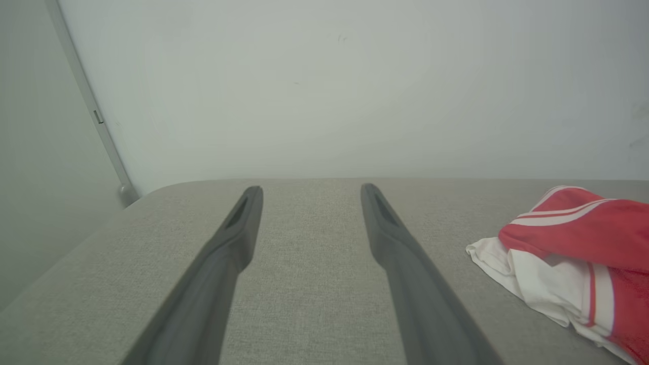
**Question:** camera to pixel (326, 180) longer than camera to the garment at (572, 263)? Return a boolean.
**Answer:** true

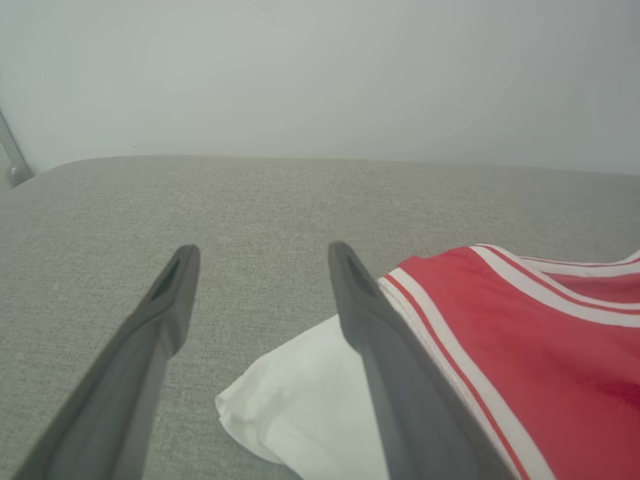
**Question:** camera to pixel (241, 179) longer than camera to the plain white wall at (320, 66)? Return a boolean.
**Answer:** false

